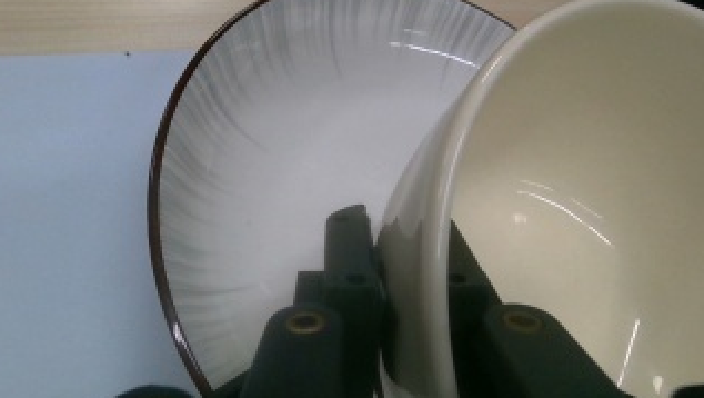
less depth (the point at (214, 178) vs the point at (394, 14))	The point at (214, 178)
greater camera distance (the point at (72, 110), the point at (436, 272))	The point at (72, 110)
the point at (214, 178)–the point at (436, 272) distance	8.6 centimeters
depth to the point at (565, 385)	5.5 centimeters
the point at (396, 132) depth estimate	18.1 centimeters
